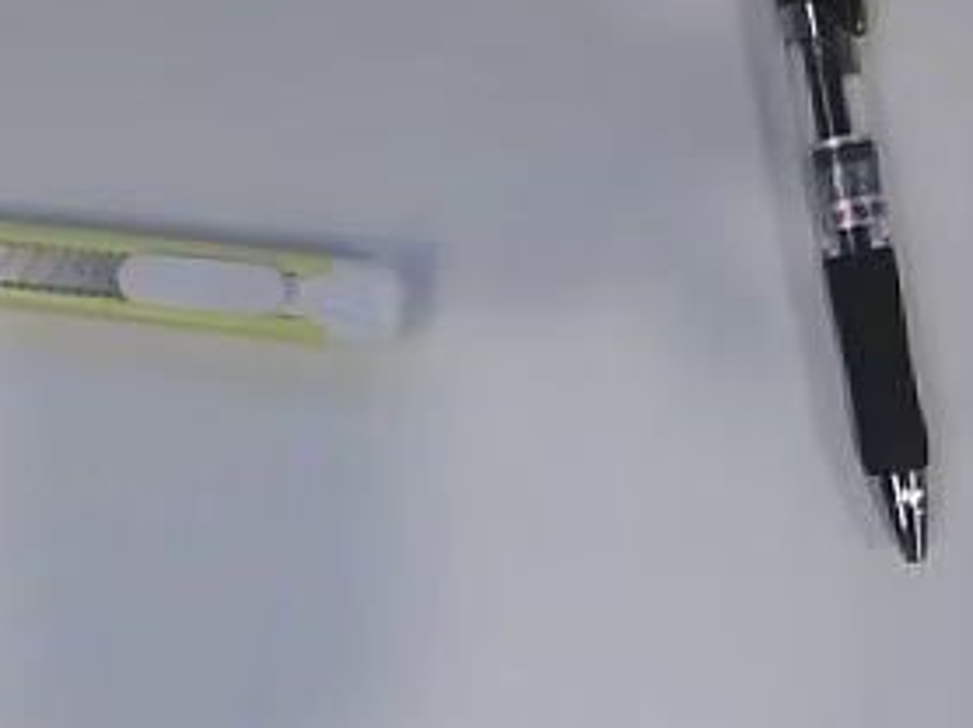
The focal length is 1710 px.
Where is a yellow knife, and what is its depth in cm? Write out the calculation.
Pixel: (43, 271)
Endpoints: (40, 309), (49, 218)
Apparent span = √((49 - 40)² + (309 - 218)²) = 91 px
Real span ≈ 1.6 cm
Depth = focal length × real span / apparent span = 1710 × 1.6 / 91 = 30.1 cm
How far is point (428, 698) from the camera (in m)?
0.31
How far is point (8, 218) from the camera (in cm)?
30.1
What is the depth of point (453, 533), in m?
0.30
